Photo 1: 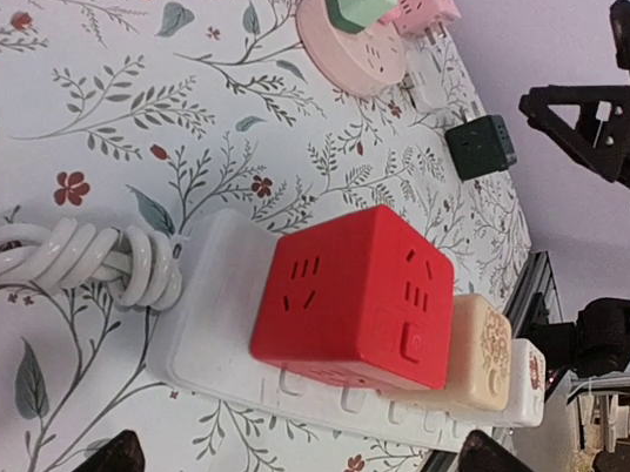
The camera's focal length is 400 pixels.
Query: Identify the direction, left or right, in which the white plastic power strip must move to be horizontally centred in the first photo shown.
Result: right
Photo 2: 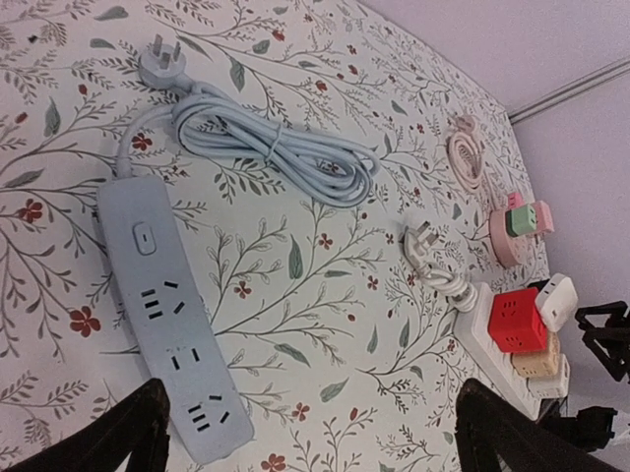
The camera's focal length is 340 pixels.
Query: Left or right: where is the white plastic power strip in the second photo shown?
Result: right
